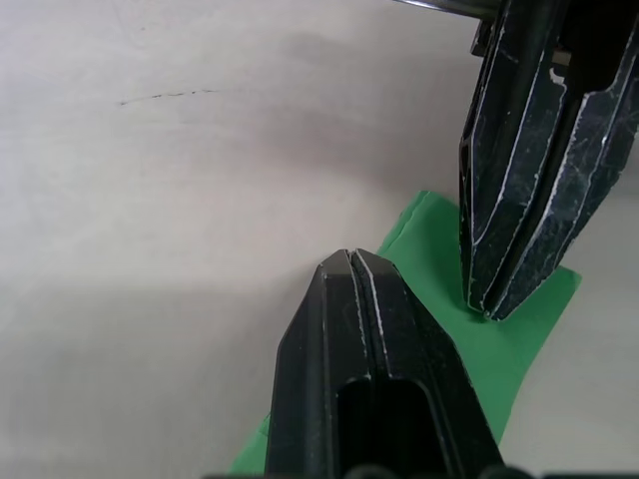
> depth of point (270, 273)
10.5cm
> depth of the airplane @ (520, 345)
9.6cm
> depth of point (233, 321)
9.8cm
